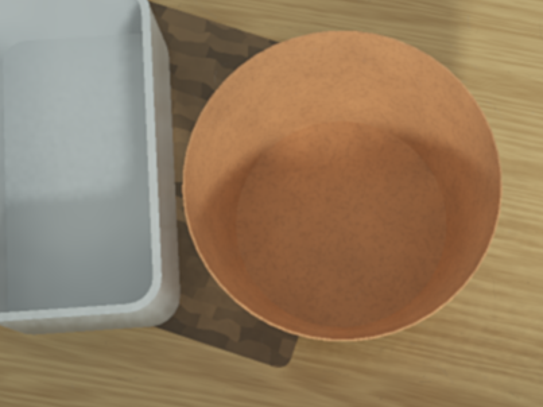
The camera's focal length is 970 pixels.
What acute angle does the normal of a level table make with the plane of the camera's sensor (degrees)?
approx. 75°
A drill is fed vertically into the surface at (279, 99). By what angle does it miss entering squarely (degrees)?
approx. 79°
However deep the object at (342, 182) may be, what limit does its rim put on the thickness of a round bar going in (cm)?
approx. 24.5 cm
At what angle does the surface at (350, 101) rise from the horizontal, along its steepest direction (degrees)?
approx. 79°
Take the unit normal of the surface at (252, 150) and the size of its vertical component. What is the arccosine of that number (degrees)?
approx. 78°
